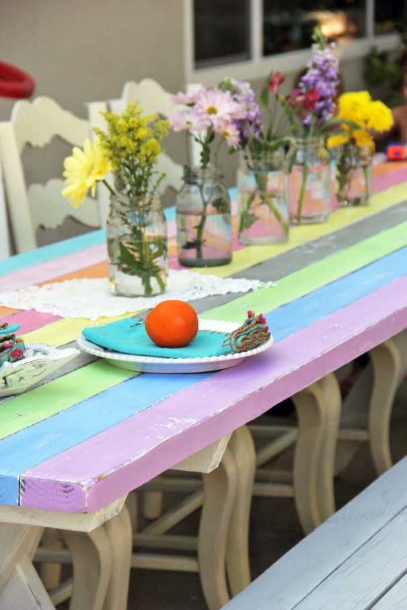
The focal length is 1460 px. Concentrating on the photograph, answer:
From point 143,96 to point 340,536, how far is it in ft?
9.19

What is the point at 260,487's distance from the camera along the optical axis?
3615 millimetres

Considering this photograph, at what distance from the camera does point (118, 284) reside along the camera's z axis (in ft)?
9.28

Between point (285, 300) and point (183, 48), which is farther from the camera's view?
point (183, 48)

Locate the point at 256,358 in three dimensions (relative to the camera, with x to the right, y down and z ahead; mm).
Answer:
(84, 85, 2292)

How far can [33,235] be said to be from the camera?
13.6 feet

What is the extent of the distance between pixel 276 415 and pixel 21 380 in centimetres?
278

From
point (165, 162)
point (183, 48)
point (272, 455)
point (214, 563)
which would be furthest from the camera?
point (183, 48)

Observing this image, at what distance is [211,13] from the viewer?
26.3 feet

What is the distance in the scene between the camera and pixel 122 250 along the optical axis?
278cm

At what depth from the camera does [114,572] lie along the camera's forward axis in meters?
2.36

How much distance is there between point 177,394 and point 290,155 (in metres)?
1.64

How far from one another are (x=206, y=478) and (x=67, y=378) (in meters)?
0.56

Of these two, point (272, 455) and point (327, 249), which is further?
point (272, 455)

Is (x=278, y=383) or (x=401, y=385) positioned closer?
(x=278, y=383)

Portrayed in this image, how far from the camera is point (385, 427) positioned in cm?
360

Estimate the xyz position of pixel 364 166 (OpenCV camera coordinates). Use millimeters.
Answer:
(434, -373, 3921)

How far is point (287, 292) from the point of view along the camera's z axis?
281 centimetres

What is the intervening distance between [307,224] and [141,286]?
102cm

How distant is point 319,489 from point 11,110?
2927 millimetres

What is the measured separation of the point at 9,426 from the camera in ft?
6.18

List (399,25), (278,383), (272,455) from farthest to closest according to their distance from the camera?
(399,25) → (272,455) → (278,383)

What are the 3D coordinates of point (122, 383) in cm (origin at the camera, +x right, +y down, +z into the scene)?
(-12, 11, 215)
